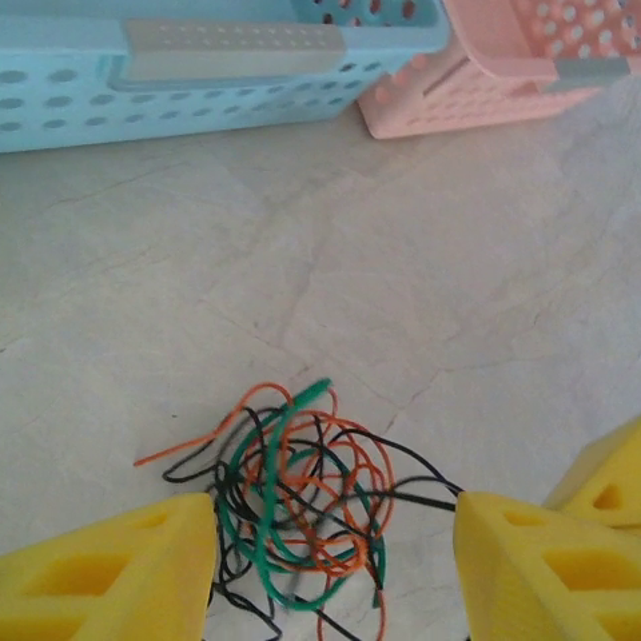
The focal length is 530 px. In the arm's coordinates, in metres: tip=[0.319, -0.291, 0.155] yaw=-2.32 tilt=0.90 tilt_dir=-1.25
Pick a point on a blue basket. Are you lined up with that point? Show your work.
Blue basket: at (10, 74)
Where the gripper would land if lowered straight down: (155, 504)
Offset right in the picture ≈ -0.068 m
Offset up in the picture ≈ 0.123 m
Picture right, in the arm's axes = (cos(yaw), sin(yaw)) = (cos(-2.32), sin(-2.32)) = (-0.681, -0.732)
Picture up, in the arm's axes = (-sin(yaw), cos(yaw)) = (0.732, -0.681)
Move = offset right · picture right + offset up · picture up = -0.068 · (-0.681, -0.732) + 0.123 · (0.732, -0.681) = (0.136, -0.034) m
Goal = tip + move = (0.319, -0.291) + (0.136, -0.034) = (0.455, -0.325) m
Distance to move = √(0.136² + (-0.034)²) = 0.140 m
Lined up (within 0.02 m)? 0.140 ≥ 0.02, so no
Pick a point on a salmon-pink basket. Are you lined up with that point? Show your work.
Salmon-pink basket: at (500, 47)
Where the gripper would land if lowered straight down: (155, 504)
Offset right in the picture ≈ 0.212 m
Offset up in the picture ≈ 0.309 m
Picture right, in the arm's axes = (cos(yaw), sin(yaw)) = (cos(-2.32), sin(-2.32)) = (-0.681, -0.732)
Picture up, in the arm's axes = (-sin(yaw), cos(yaw)) = (0.732, -0.681)
Move = offset right · picture right + offset up · picture up = 0.212 · (-0.681, -0.732) + 0.309 · (0.732, -0.681) = (0.082, -0.366) m
Goal = tip + move = (0.319, -0.291) + (0.082, -0.366) = (0.401, -0.657) m
Distance to move = √(0.082² + (-0.366)²) = 0.375 m
Lined up (within 0.02 m)? 0.375 ≥ 0.02, so no
